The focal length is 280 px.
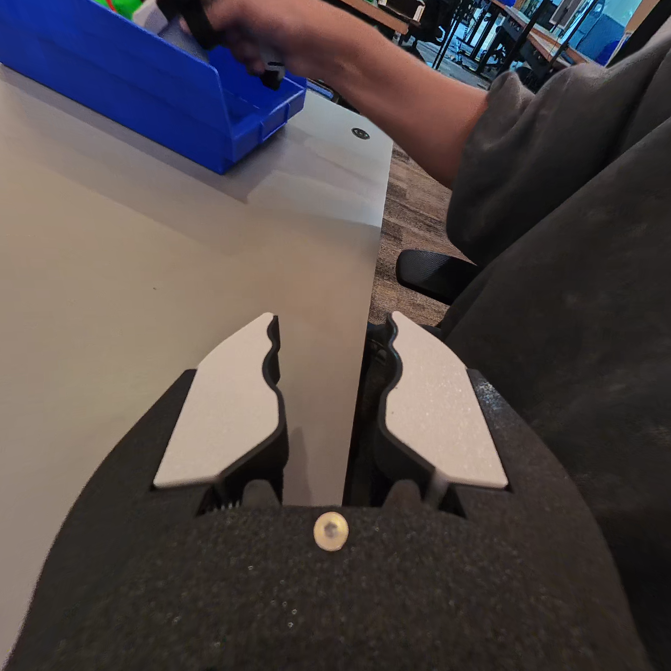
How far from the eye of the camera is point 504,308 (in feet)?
0.743

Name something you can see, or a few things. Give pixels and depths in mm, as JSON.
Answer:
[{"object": "grey table", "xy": [145, 290], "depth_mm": 229}, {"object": "bin", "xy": [145, 94], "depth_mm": 279}, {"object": "dark chair armrest", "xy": [432, 272], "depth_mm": 396}]

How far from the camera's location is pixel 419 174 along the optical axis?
6.938ft

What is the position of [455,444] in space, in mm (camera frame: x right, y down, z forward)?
(29, 26, 68)

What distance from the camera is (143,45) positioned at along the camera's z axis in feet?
0.796

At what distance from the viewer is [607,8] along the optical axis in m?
1.978

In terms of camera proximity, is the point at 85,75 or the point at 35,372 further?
the point at 85,75

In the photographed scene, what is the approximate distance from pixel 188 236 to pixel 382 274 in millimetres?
1233

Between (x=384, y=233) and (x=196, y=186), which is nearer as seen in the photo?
(x=196, y=186)

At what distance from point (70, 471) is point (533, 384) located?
0.290m

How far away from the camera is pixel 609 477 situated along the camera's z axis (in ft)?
0.458

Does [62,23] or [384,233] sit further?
[384,233]

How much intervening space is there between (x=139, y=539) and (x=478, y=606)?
0.058 meters

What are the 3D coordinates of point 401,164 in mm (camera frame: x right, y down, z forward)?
(491, -1281, 2108)

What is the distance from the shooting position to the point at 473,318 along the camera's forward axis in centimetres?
25.2

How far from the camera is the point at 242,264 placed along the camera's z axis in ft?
0.897

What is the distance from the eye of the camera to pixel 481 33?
4.724 meters

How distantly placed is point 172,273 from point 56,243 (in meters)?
0.085
